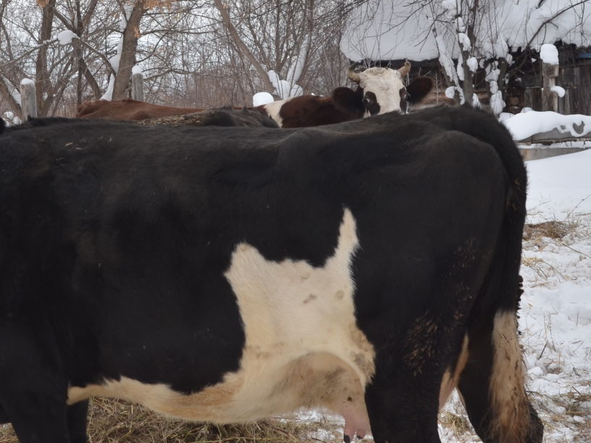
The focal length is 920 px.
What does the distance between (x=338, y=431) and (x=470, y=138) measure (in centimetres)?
235

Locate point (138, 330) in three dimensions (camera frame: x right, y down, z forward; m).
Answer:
(-0.56, 0.39, 3.28)

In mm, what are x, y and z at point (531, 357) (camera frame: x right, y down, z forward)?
(1469, 848, 6204)

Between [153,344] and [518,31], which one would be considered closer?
[153,344]

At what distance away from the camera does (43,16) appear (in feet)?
51.5

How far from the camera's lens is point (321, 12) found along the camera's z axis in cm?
2277

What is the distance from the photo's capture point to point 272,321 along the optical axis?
3173 millimetres

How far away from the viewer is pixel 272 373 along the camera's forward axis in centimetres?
326

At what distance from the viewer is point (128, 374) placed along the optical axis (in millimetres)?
3370

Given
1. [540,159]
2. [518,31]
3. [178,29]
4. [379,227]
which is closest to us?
[379,227]

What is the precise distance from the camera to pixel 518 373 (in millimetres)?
3444

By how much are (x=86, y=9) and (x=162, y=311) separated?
14608 mm

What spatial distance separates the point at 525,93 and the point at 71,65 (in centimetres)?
1284

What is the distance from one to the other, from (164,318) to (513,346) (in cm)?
124

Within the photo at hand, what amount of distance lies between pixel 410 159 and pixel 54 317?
1426 millimetres

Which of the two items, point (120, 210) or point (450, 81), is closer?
point (120, 210)

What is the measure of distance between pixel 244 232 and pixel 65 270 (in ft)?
2.33

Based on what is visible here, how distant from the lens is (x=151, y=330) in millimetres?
3270

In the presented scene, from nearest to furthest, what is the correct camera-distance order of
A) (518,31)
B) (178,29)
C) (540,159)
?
1. (540,159)
2. (178,29)
3. (518,31)

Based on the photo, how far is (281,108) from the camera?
35.5 ft

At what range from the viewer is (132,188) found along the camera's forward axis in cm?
335

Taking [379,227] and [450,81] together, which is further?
[450,81]

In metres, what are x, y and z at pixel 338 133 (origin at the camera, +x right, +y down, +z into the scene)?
(0.15, -0.31, 3.31)
